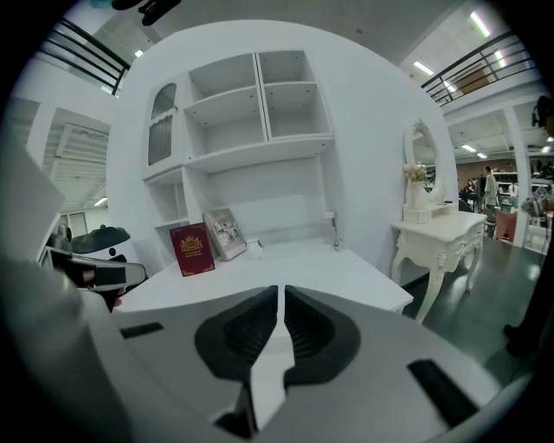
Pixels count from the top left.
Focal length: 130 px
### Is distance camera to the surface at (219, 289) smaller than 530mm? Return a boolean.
True

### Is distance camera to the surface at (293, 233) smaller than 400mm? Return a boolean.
False

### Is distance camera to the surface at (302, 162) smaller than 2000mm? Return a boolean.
True

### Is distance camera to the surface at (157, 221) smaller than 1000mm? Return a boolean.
True

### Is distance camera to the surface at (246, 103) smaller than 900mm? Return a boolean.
True

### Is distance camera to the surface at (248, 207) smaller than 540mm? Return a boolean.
False

